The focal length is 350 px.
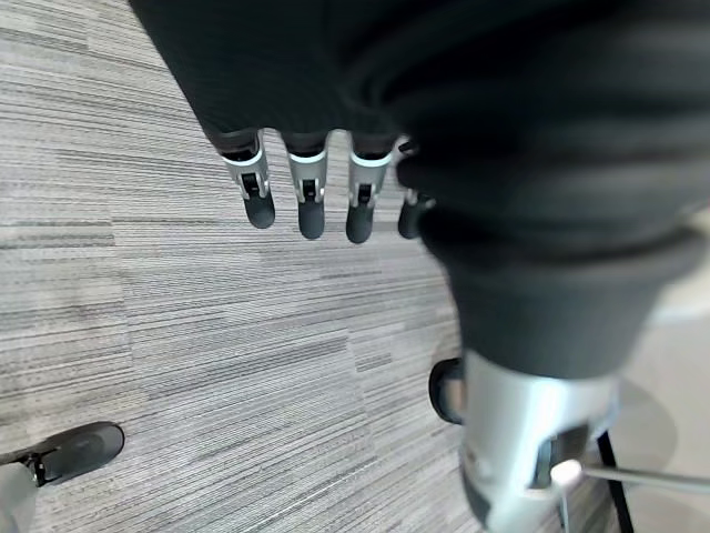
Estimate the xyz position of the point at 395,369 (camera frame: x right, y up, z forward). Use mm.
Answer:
(74, -187, 779)

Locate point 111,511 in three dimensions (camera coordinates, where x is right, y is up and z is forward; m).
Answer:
(-0.342, -0.306, 0.471)

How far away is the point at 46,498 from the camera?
0.44m

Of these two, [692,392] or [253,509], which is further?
[692,392]

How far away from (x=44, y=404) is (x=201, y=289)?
24.6 cm

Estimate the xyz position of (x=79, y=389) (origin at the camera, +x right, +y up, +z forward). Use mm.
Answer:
(-388, -141, 477)

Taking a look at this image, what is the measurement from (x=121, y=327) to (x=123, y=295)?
0.153 ft

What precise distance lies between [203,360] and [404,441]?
1.480 ft

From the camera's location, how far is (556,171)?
0.05 m

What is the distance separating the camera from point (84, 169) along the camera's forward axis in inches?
20.67

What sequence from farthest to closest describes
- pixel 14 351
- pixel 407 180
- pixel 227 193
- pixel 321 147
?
pixel 227 193 > pixel 14 351 > pixel 321 147 > pixel 407 180

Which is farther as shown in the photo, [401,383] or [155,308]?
[401,383]

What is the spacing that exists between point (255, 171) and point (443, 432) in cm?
81.2

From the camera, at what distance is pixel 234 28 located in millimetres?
60

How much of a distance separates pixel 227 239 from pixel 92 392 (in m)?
0.30

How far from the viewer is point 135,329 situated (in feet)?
1.72

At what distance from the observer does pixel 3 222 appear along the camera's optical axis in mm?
464

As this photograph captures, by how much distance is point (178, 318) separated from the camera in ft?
1.83

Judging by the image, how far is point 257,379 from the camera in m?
0.61

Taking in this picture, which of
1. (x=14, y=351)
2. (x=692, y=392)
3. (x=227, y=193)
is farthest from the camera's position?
(x=692, y=392)

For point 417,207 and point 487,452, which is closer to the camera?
point 487,452

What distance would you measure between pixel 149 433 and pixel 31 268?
0.28 metres

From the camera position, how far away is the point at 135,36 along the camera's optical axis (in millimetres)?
600
